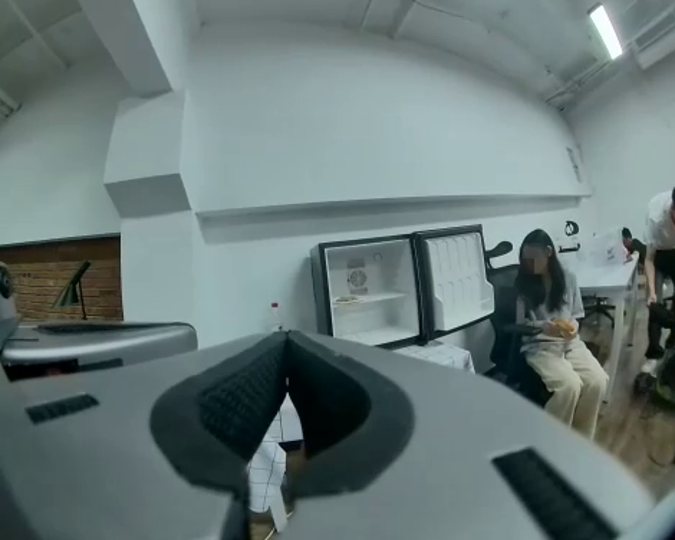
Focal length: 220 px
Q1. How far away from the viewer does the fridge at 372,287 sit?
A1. 43.1in

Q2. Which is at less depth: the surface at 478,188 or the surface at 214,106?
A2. The surface at 214,106

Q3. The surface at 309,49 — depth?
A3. 40.7in

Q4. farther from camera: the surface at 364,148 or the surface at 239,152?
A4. The surface at 364,148

